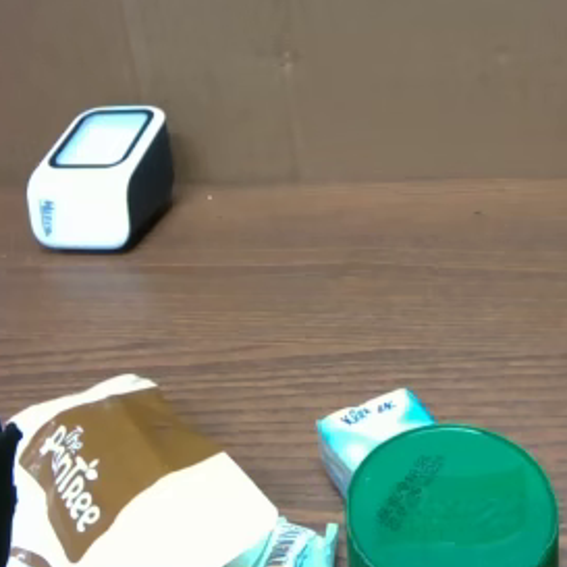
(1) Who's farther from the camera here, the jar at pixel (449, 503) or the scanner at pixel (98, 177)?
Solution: the scanner
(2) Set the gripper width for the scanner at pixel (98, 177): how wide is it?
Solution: roughly 11.6 cm
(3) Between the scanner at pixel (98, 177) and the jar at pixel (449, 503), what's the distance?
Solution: roughly 42.1 cm
